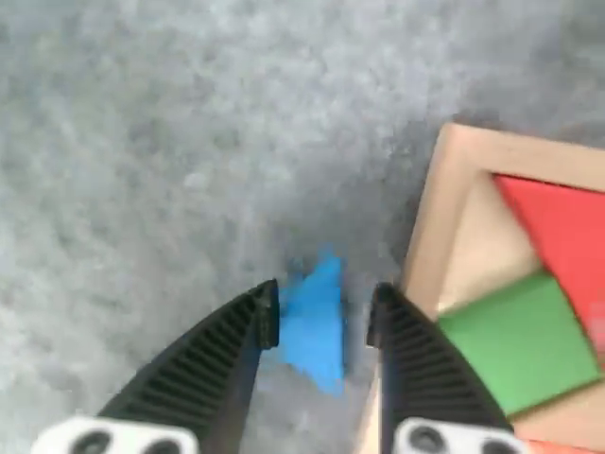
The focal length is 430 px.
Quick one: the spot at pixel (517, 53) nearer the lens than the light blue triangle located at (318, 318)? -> yes
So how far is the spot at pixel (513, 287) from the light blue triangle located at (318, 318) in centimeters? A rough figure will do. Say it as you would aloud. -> six centimetres
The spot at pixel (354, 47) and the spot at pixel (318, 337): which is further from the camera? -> the spot at pixel (318, 337)
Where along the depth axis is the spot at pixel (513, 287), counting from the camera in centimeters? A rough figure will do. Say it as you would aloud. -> twelve centimetres
